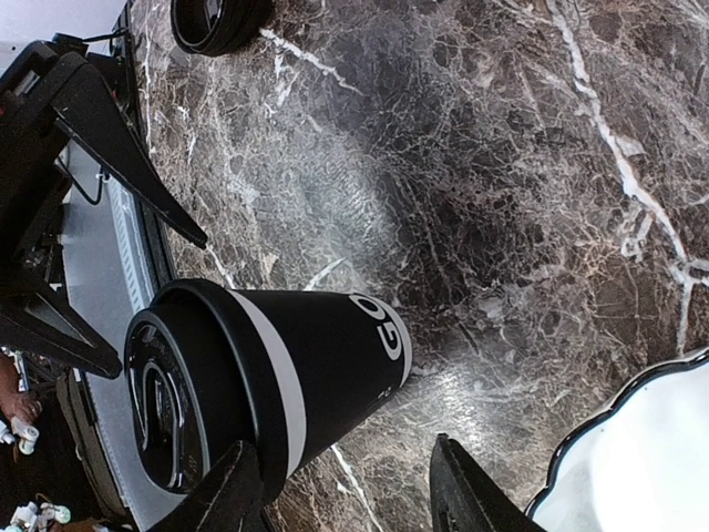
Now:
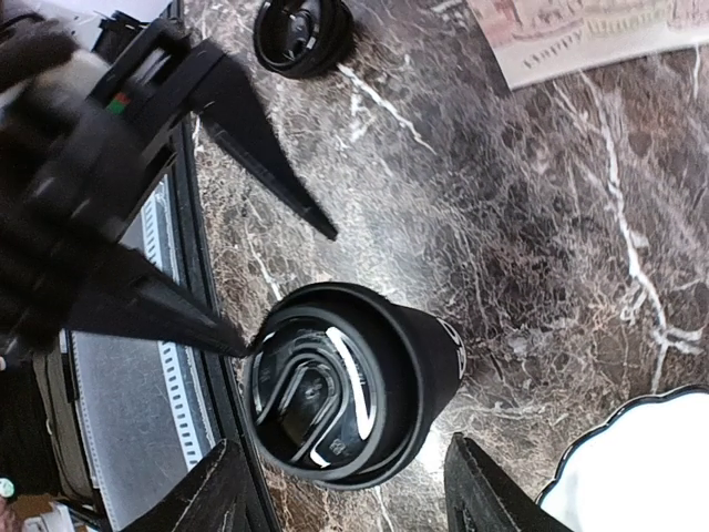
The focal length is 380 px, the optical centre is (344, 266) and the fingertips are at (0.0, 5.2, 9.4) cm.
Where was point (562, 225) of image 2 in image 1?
[523, 145]
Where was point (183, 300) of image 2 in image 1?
[60, 317]
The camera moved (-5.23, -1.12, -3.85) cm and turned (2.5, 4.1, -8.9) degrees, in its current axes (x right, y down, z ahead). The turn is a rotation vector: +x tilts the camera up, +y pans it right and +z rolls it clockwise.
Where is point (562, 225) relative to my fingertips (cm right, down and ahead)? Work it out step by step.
In image 1: (523, 145)
Lens distortion: too large to triangulate
Depth by eye ≈ 19.9 cm
Right of the camera ≈ 12.9 cm
Down from the camera ≈ -2.4 cm
From the fingertips = (right, down, depth) − fingertips = (12.9, -2.4, 19.9) − (0.0, 5.2, 9.4) = (12.9, -7.6, 10.5) cm
Between the fingers? no
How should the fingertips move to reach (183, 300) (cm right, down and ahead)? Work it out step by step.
In image 1: (60, 317)
Lens distortion: too large to triangulate
Depth by eye ≈ 14.4 cm
Right of the camera ≈ -6.5 cm
Down from the camera ≈ 1.4 cm
From the fingertips = (right, down, depth) − fingertips = (-6.5, 1.4, 14.4) − (0.0, 5.2, 9.4) = (-6.5, -3.8, 5.0) cm
Between the fingers? no
